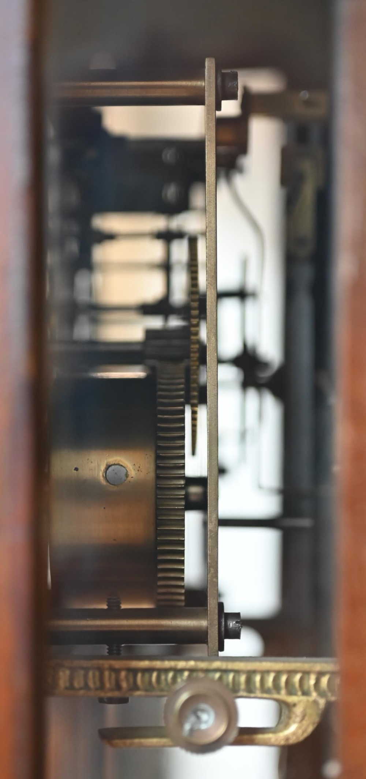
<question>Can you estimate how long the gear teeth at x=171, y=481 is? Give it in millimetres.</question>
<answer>54 millimeters.</answer>
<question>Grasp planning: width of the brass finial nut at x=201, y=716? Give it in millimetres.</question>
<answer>14 millimeters.</answer>
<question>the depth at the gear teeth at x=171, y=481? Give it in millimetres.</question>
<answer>246 millimeters.</answer>
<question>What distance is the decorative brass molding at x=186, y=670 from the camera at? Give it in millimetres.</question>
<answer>219 millimeters.</answer>
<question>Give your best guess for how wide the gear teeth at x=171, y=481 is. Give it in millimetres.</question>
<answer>6 millimeters.</answer>
